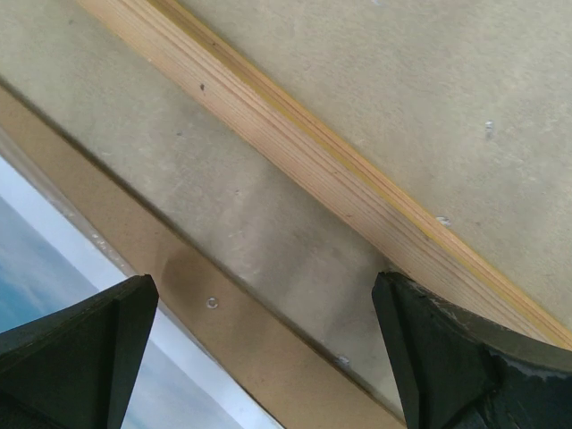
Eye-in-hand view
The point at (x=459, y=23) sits 12.7 centimetres from the camera.
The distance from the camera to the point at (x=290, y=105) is 13.7 centimetres.
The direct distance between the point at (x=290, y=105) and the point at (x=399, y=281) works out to 7.2 centimetres.
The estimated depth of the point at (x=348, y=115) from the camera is 13.7 centimetres.
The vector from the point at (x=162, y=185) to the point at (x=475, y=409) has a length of 12.6 centimetres.
